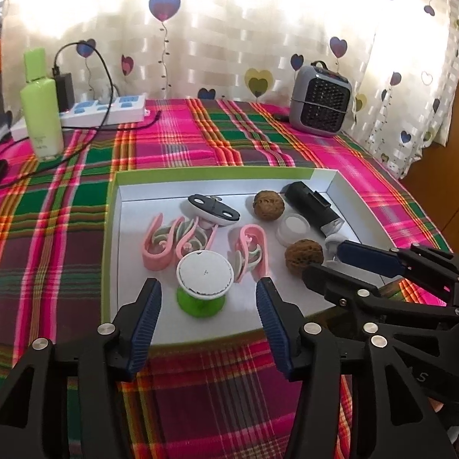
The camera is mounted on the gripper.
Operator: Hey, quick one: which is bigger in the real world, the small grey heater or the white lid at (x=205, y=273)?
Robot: the small grey heater
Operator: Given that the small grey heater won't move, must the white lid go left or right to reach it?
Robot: right
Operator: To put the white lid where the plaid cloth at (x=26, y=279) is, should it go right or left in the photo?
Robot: left
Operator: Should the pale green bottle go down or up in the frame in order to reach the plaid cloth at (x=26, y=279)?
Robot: down
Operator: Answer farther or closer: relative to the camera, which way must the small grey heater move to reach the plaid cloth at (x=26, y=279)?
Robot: closer
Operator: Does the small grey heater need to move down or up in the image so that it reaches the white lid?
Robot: down
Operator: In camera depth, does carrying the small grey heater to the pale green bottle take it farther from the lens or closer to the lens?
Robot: closer
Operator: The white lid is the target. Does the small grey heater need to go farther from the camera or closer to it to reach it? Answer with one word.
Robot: closer
